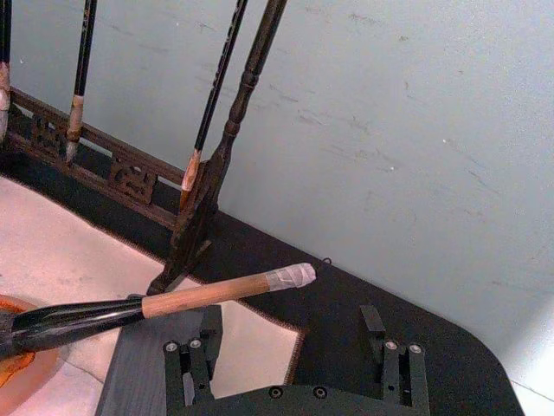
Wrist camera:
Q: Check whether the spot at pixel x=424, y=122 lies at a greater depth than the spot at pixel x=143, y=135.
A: No
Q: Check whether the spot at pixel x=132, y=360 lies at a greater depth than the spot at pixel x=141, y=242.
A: No
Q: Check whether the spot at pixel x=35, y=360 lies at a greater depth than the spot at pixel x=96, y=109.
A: No
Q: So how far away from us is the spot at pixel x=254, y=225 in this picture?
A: About 49.1 cm
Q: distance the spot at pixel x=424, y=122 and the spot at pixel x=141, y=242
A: About 34.0 cm
